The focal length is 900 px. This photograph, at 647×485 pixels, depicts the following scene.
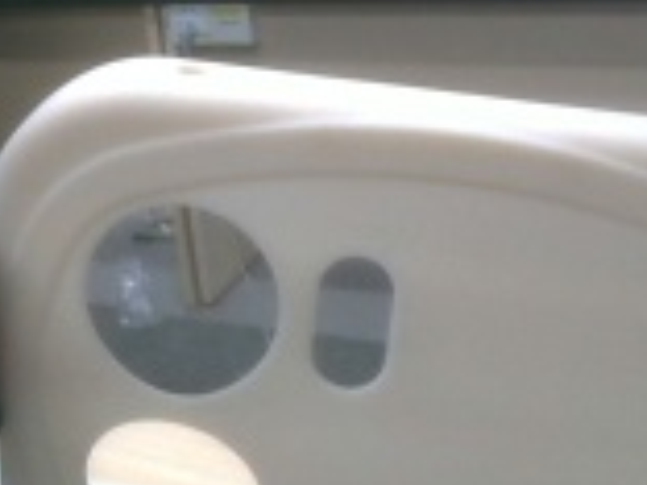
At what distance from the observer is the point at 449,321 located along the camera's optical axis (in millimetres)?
81

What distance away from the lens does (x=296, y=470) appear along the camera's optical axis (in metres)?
0.088

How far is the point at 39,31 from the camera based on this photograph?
1839mm

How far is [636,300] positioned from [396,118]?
2.6 cm

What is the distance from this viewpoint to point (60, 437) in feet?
0.296

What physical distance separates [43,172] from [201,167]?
1.5 cm

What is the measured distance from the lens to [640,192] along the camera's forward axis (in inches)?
2.94

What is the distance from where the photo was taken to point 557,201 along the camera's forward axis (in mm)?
76

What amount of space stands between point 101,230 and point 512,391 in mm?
40

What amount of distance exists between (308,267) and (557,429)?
0.027 m

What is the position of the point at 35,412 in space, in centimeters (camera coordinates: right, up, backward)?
(-2.8, -1.7, -9.0)

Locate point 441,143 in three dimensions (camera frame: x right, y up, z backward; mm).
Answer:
(10, 8, -76)

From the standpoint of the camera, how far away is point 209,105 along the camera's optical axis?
3.09 inches

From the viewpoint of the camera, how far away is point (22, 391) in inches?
3.52

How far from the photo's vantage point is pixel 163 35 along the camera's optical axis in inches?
68.53

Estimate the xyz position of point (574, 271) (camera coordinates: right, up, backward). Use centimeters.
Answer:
(2.1, -0.2, -7.8)

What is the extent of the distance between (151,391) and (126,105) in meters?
0.027
